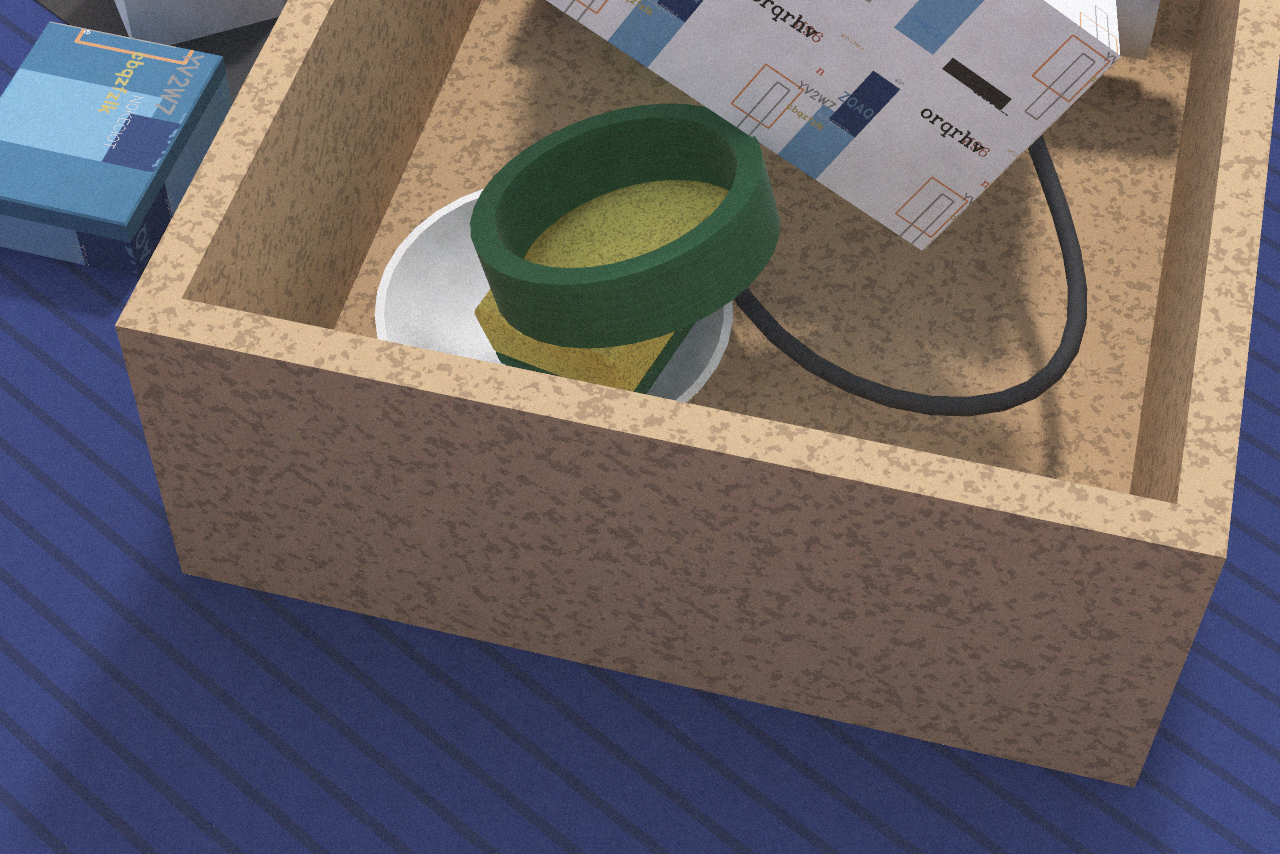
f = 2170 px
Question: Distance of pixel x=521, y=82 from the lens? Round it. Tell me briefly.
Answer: Estimated at 82 cm.

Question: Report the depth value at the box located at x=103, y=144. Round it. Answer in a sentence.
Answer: The camera is 76 cm from the box located at x=103, y=144.

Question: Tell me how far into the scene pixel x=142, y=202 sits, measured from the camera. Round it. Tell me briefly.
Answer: 75 cm, roughly.

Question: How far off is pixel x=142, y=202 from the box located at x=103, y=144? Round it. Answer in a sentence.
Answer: I get 3 cm.

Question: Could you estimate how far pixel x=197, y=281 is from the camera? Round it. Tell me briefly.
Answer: Looks like 61 cm.

